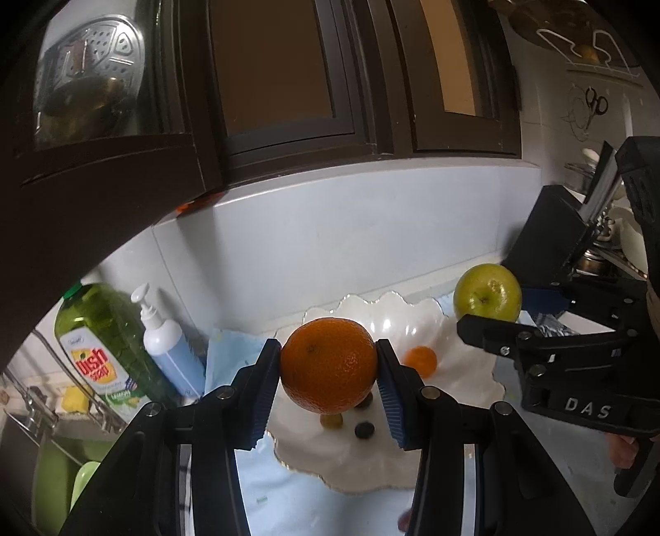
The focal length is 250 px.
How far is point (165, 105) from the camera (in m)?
0.177
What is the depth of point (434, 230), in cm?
38.5
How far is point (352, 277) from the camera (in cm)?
38.2
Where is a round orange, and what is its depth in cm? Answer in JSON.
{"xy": [329, 365], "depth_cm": 9.7}
